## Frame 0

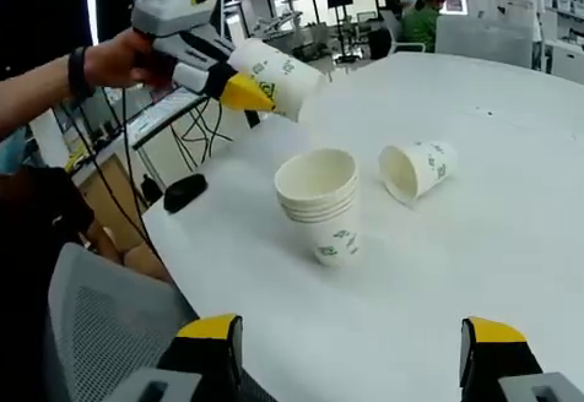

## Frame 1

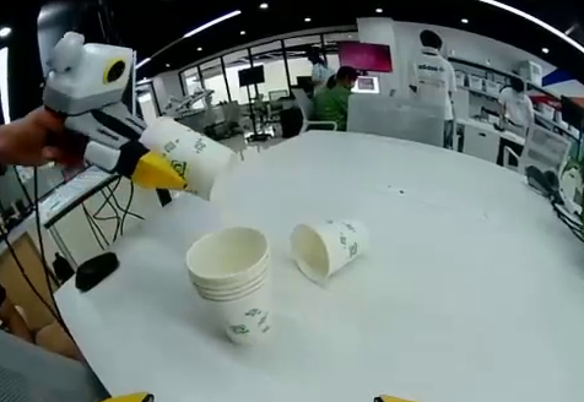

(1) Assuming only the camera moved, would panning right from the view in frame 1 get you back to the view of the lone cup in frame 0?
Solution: no
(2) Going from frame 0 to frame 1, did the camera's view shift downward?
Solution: no
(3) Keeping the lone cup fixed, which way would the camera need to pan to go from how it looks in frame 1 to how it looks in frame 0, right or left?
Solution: left
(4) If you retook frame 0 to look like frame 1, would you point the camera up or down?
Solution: up
